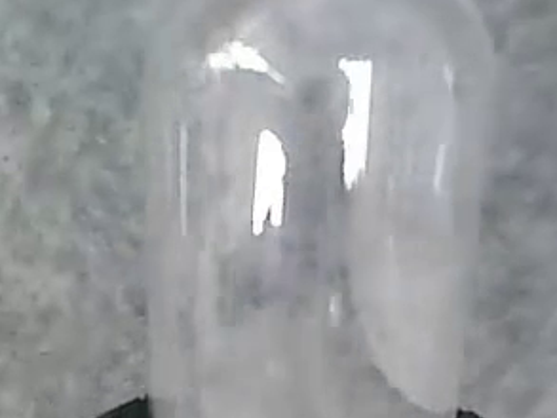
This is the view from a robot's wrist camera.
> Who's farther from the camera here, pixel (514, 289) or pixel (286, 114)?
Pixel (514, 289)
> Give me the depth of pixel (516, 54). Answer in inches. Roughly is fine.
Around 5 inches
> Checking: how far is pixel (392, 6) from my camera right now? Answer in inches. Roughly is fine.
Around 5 inches
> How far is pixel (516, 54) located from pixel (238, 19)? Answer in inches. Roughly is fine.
Around 2 inches
